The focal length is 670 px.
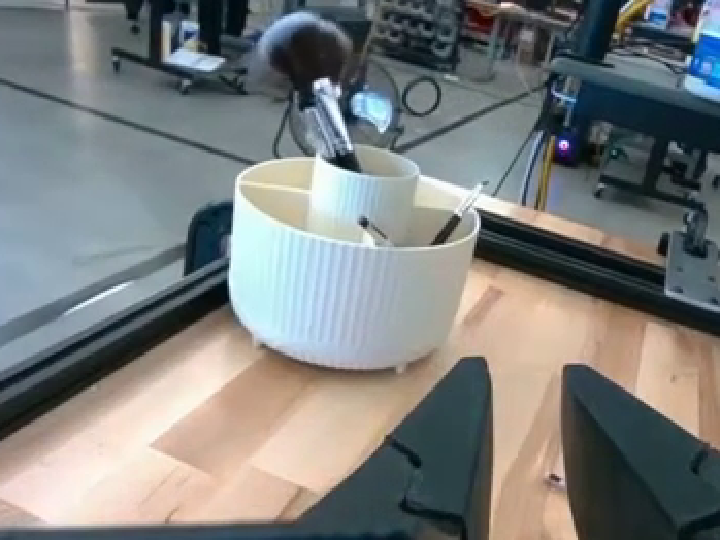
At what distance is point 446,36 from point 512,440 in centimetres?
478.5

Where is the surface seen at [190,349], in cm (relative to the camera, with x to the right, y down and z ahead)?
(-9.5, 4.6, 40.8)

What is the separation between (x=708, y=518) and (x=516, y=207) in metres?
0.69

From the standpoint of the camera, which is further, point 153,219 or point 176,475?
point 153,219

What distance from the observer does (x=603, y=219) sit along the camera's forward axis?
3.04 m

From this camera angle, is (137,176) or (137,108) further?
(137,108)

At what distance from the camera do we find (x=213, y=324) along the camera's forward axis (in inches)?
17.10

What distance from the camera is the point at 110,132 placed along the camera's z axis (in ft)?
11.00

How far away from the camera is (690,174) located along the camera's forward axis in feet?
10.71

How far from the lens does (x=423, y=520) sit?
59 mm

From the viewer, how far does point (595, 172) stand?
3.58m

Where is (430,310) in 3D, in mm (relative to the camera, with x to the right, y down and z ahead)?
(42, 23, 389)

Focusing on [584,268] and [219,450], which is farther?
[584,268]

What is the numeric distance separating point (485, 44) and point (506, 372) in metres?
4.87

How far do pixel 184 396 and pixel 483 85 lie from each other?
4924mm

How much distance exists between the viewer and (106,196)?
2.70m

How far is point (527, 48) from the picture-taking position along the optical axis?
16.376 feet

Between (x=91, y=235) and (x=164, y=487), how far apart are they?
2238 mm

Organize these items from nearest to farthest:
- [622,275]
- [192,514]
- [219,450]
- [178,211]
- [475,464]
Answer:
[475,464] → [192,514] → [219,450] → [622,275] → [178,211]

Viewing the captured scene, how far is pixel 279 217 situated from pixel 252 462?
0.498ft

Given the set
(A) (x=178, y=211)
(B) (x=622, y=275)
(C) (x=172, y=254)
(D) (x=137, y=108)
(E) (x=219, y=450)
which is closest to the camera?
(E) (x=219, y=450)

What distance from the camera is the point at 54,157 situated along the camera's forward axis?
116.55 inches

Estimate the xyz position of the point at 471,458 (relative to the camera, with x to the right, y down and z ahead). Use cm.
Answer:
(1.2, 2.0, 7.1)
